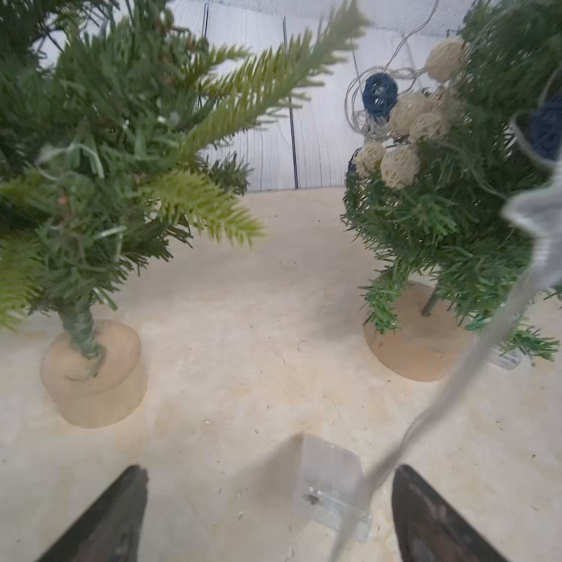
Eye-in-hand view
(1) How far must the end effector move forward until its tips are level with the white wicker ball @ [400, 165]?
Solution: 19.6 centimeters
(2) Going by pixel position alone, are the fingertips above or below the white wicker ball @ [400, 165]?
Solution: Below
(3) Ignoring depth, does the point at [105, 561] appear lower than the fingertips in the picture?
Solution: Yes
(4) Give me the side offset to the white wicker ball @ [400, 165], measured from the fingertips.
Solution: Right: 10.8 centimeters
